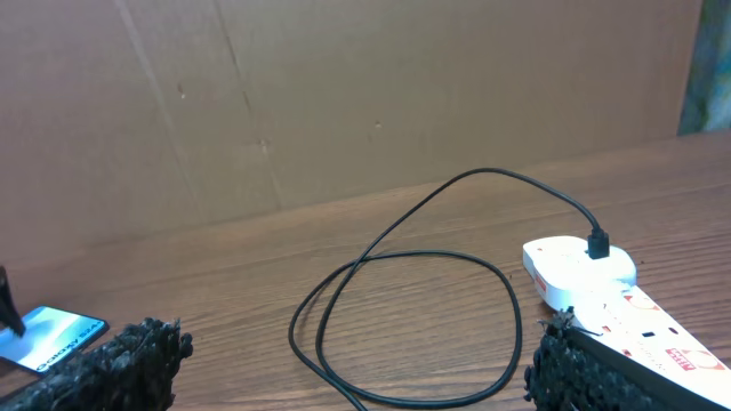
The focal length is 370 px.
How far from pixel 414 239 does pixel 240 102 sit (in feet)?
1.15

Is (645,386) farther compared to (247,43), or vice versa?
(247,43)

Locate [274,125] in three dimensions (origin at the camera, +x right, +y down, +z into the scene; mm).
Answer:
(-142, -128, 602)

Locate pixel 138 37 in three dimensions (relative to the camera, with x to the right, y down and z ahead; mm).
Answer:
(-333, -249, 548)

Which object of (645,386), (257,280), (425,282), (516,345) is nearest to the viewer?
(645,386)

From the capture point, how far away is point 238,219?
665 millimetres

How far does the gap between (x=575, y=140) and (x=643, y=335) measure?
434 mm

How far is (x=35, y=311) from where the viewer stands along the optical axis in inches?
20.03

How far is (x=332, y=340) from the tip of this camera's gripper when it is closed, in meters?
0.28

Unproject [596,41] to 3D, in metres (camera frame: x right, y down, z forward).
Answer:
(0.350, -0.242, 0.548)

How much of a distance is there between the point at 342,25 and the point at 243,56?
0.16 m

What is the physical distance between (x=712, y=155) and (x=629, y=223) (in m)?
0.23

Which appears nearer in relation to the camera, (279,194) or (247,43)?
(247,43)

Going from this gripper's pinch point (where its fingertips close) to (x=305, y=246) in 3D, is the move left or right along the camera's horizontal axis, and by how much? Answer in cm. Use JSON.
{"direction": "left", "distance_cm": 8.0}

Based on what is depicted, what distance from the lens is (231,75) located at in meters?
0.57

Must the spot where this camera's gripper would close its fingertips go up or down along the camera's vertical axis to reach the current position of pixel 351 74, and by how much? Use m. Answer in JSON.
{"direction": "up", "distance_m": 0.234}

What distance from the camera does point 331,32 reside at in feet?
1.79

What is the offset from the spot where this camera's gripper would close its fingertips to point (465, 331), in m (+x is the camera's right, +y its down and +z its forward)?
(0.092, 0.079, 0.234)

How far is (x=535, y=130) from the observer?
1.987ft

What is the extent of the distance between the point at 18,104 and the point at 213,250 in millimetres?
395

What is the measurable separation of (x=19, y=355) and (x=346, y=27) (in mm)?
583

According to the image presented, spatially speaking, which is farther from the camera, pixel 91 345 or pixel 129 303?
pixel 129 303

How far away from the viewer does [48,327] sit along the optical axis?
466mm

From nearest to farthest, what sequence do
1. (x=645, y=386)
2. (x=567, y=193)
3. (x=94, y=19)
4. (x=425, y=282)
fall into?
(x=645, y=386)
(x=425, y=282)
(x=567, y=193)
(x=94, y=19)

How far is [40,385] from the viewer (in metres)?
0.06

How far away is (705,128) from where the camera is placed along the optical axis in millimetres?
603

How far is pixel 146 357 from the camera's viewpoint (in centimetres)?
8.0
